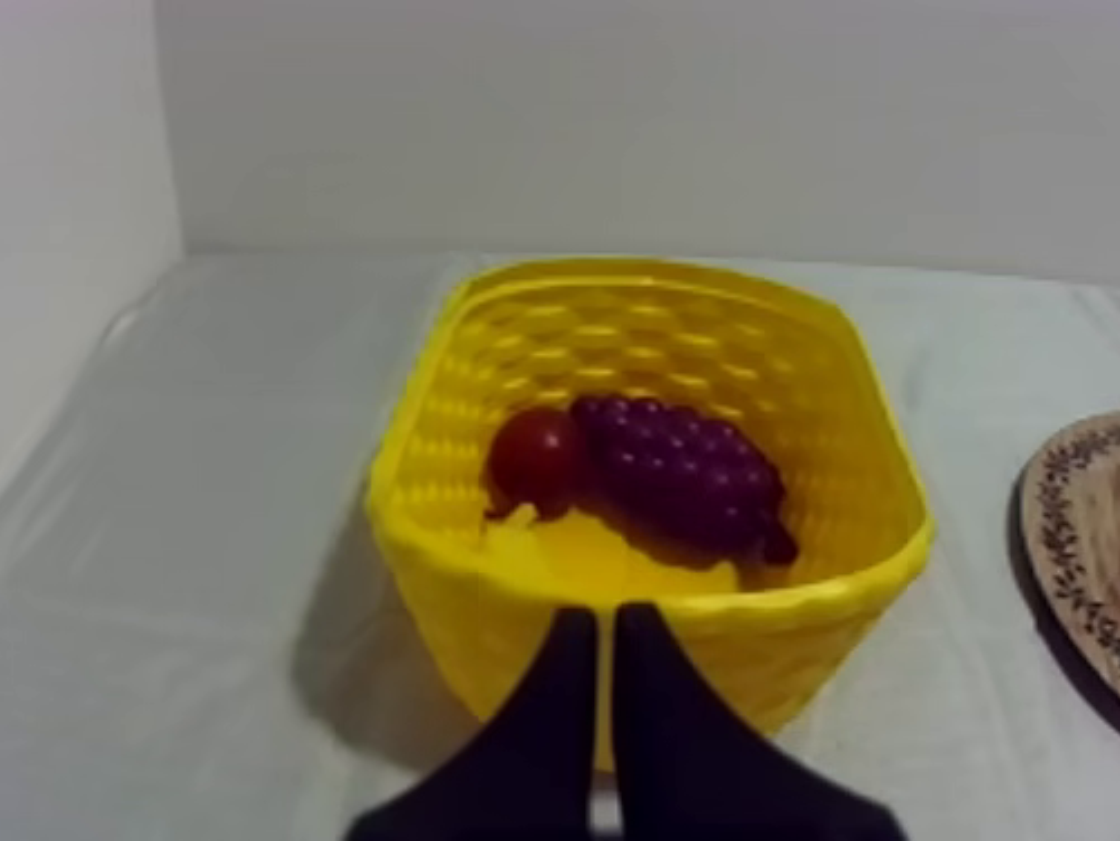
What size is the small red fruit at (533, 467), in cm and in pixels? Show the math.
Physical span ≈ 4.6 cm
Opposite edges: (533, 408), (533, 504)
Span in the image = 504 - 408 = 96 px
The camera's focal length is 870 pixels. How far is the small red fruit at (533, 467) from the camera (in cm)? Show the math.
Depth = focal length * physical span / span in the image = 870 * 4.6 / 96 = 41.7 cm
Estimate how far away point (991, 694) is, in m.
0.35
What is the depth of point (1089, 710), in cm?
33.6
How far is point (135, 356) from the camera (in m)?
0.58
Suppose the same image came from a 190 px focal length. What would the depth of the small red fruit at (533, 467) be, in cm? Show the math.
Depth = focal length * physical span / span in the image = 190 * 4.6 / 96 = 9.1 cm
